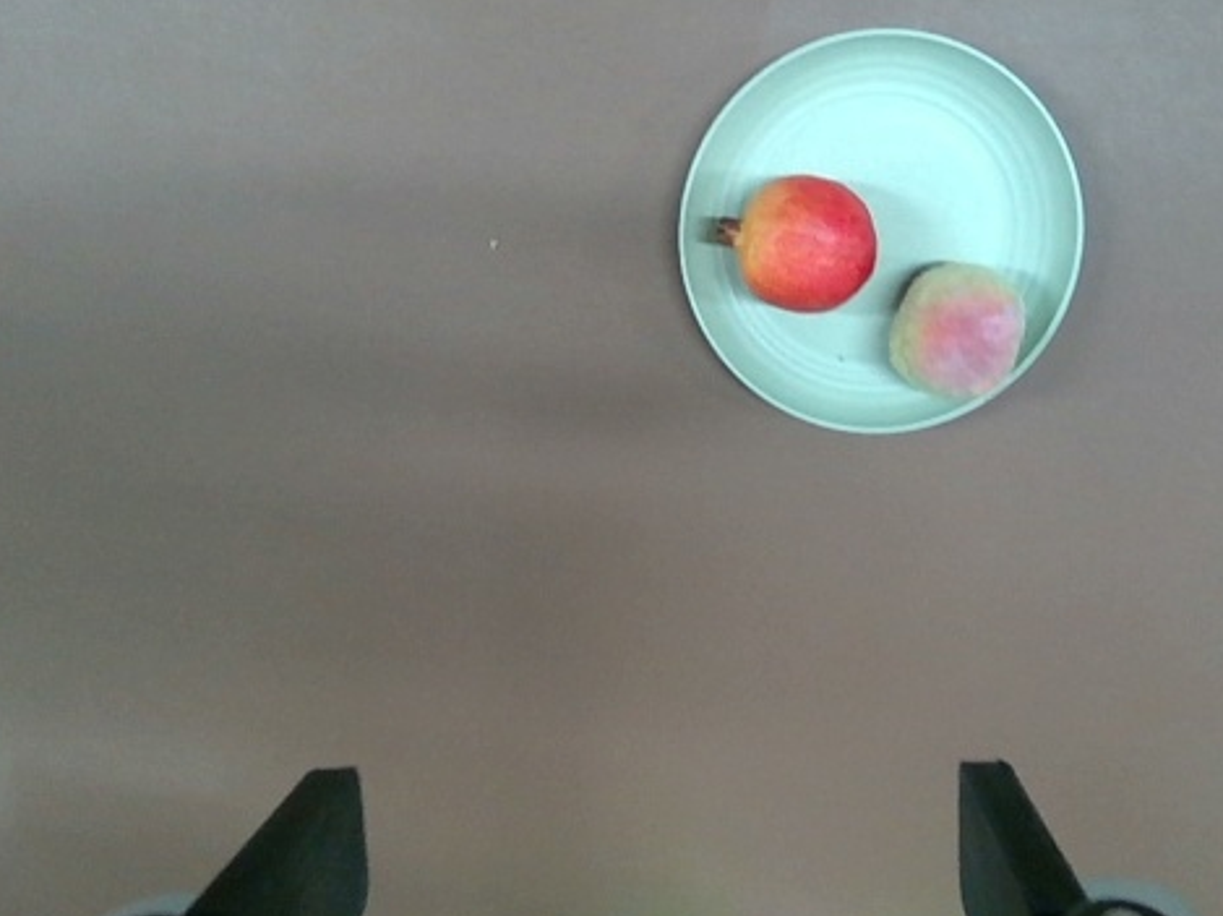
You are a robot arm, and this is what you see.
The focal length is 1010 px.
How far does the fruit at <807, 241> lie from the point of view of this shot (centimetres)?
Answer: 52.3 cm
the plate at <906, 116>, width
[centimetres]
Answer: 23.0 cm
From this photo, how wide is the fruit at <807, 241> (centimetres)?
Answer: 7.6 cm
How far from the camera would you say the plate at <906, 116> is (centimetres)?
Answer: 57.0 cm
